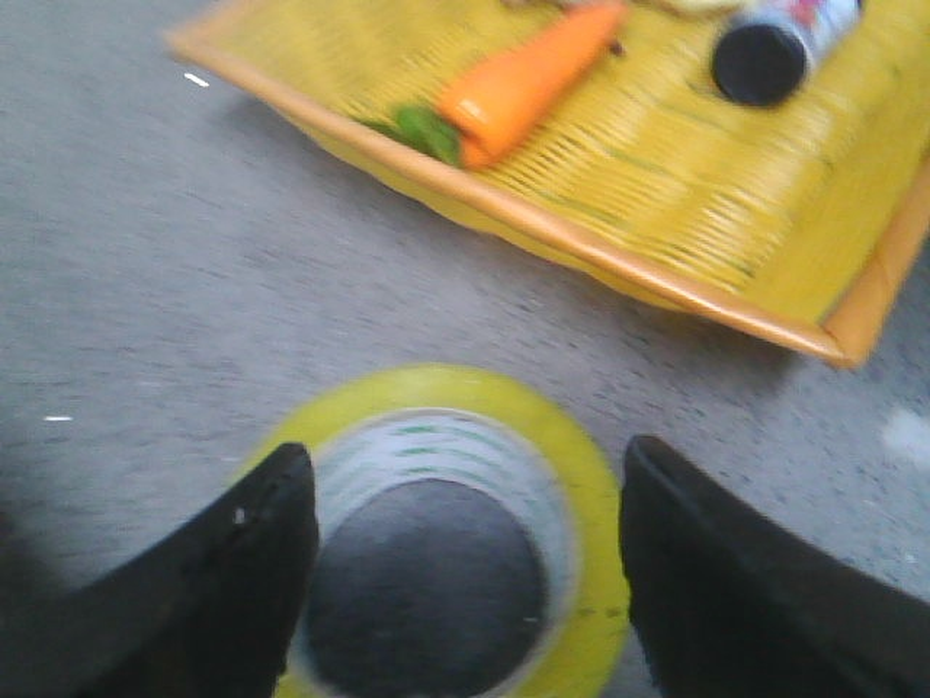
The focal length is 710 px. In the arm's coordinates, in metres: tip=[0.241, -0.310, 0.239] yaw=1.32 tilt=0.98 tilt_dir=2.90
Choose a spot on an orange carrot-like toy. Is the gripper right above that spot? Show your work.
Orange carrot-like toy: pixel (502, 98)
Where the gripper would land: (450, 669)
Offset right in the picture ≈ 0.015 m
Offset up in the picture ≈ 0.218 m
Picture right, in the arm's axes = (cos(yaw), sin(yaw)) = (cos(1.32), sin(1.32)) = (0.248, 0.969)
Picture up, in the arm's axes = (-sin(yaw), cos(yaw)) = (-0.969, 0.248)
Move = offset right · picture right + offset up · picture up = 0.015 · (0.248, 0.969) + 0.218 · (-0.969, 0.248) = (-0.208, 0.069) m
Target = tip + move = (0.241, -0.310) + (-0.208, 0.069) = (0.033, -0.241) m
Length of the move = √((-0.208)² + 0.069²) = 0.219 m
Lined up (within 0.02 m)? 0.219 ≥ 0.02, so no
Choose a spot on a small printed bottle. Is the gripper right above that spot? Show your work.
Small printed bottle: pixel (779, 39)
Where the gripper would land: (450, 669)
Offset right in the picture ≈ 0.134 m
Offset up in the picture ≈ 0.240 m
Picture right, in the arm's axes = (cos(yaw), sin(yaw)) = (cos(1.32), sin(1.32)) = (0.248, 0.969)
Picture up, in the arm's axes = (-sin(yaw), cos(yaw)) = (-0.969, 0.248)
Move = offset right · picture right + offset up · picture up = 0.134 · (0.248, 0.969) + 0.240 · (-0.969, 0.248) = (-0.199, 0.189) m
Target = tip + move = (0.241, -0.310) + (-0.199, 0.189) = (0.042, -0.121) m
Length of the move = √((-0.199)² + 0.189²) = 0.274 m
Lined up (within 0.02 m)? 0.274 ≥ 0.02, so no
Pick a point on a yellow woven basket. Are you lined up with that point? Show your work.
Yellow woven basket: pixel (773, 224)
Where the gripper would land: (450, 669)
Offset right in the picture ≈ 0.129 m
Offset up in the picture ≈ 0.169 m
Picture right, in the arm's axes = (cos(yaw), sin(yaw)) = (cos(1.32), sin(1.32)) = (0.248, 0.969)
Picture up, in the arm's axes = (-sin(yaw), cos(yaw)) = (-0.969, 0.248)
Move = offset right · picture right + offset up · picture up = 0.129 · (0.248, 0.969) + 0.169 · (-0.969, 0.248) = (-0.132, 0.167) m
Target = tip + move = (0.241, -0.310) + (-0.132, 0.167) = (0.109, -0.143) m
Length of the move = √((-0.132)² + 0.167²) = 0.213 m
Lined up (within 0.02 m)? 0.213 ≥ 0.02, so no
